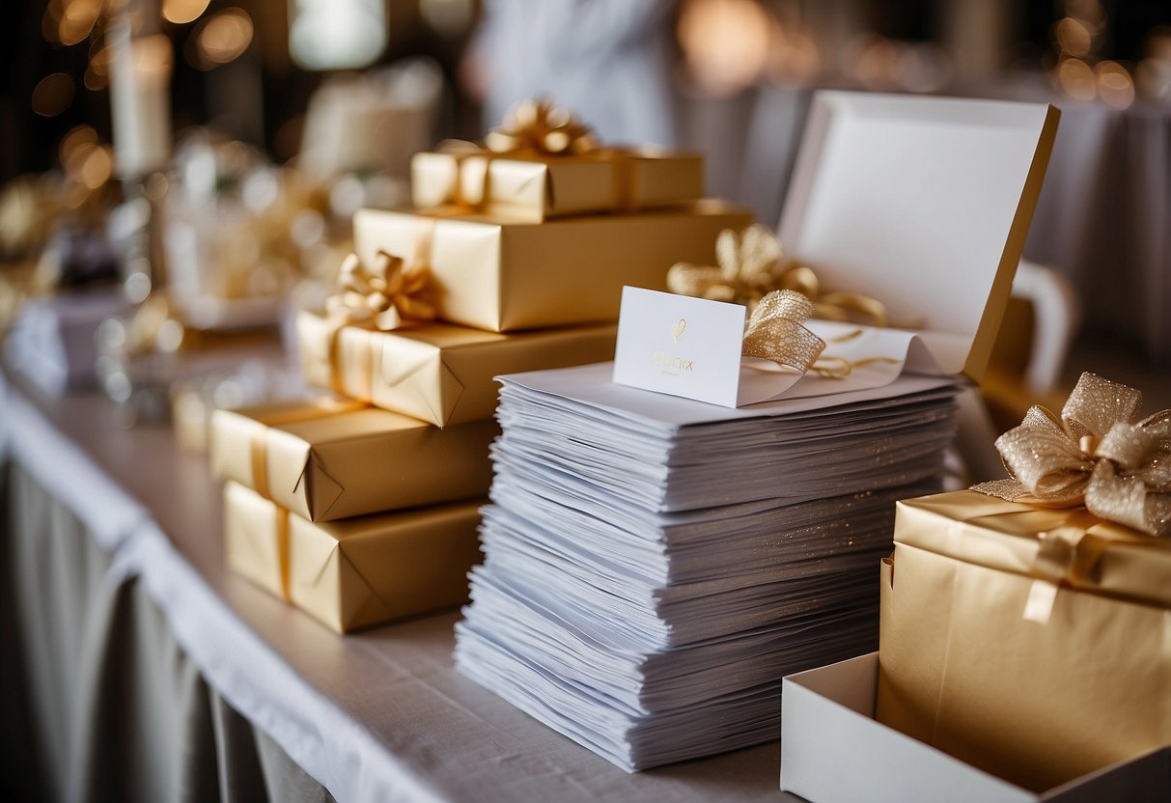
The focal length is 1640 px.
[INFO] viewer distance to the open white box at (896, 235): 112 cm
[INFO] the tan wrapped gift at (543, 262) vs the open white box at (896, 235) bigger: The open white box
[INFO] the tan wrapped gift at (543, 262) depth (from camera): 109 cm
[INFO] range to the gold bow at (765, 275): 108 cm
